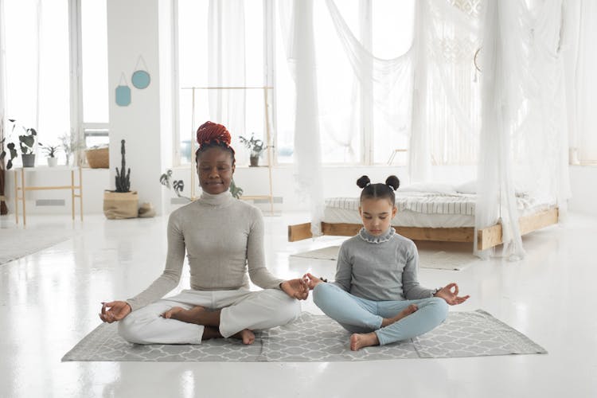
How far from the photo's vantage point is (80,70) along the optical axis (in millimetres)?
8570

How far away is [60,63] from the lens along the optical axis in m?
8.52

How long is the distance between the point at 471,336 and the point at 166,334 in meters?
1.22

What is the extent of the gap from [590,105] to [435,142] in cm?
236

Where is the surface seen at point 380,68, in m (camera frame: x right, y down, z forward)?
(0.69, -1.10, 5.82)

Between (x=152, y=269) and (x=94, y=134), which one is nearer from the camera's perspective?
(x=152, y=269)

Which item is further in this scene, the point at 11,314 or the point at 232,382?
the point at 11,314

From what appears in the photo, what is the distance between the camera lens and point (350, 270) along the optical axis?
2.86 m

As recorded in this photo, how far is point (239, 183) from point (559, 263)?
4547 mm

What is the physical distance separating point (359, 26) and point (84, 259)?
16.4ft

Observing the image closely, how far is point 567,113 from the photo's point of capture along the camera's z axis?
7645 millimetres

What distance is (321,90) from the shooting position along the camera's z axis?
5.31 m

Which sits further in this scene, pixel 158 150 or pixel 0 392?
pixel 158 150

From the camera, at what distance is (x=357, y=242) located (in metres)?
2.85

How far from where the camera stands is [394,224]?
505 centimetres

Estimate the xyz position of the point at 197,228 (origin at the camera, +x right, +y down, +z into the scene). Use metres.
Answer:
(-0.41, 0.12, 2.77)

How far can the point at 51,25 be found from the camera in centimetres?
848

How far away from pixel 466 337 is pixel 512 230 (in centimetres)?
216

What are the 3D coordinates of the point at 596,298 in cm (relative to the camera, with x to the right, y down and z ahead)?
(154, 51, 355)

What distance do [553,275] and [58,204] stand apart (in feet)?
19.9

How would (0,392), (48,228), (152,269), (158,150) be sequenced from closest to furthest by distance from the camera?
(0,392), (152,269), (48,228), (158,150)

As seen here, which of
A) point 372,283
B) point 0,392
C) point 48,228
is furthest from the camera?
point 48,228

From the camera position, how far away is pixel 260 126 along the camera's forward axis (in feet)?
28.1
